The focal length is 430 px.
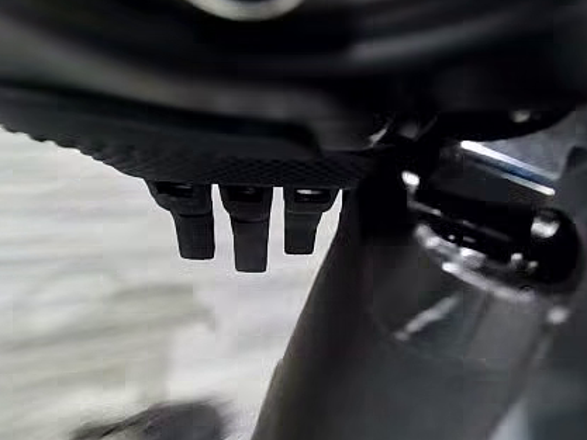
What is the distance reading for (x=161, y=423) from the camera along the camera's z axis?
1.824ft

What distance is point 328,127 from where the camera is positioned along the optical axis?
0.221ft

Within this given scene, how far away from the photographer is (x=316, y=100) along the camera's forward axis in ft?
0.206

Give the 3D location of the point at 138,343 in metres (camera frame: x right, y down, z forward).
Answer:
(-0.211, 0.169, 0.572)

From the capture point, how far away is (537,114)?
0.223 feet

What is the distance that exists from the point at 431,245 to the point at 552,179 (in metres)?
0.024

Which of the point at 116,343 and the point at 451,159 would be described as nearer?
the point at 451,159

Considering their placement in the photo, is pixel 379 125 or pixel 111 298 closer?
pixel 379 125

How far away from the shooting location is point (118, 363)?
22.04 inches

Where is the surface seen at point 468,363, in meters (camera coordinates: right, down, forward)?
(0.030, 0.024, 0.069)

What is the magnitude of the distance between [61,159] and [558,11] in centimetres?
65.3

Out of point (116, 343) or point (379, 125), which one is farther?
point (116, 343)

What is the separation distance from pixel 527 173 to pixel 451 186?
0.013 m

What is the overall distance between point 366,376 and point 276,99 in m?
0.052

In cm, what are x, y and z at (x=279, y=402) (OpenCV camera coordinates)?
(-0.3, 4.5, 10.0)

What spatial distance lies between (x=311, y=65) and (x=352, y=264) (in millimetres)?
38

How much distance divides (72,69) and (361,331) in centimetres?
6.1

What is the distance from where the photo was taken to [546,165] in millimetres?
72

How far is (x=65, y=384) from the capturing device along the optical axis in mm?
536

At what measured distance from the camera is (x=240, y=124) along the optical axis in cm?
6.7

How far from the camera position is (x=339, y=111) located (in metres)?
0.065
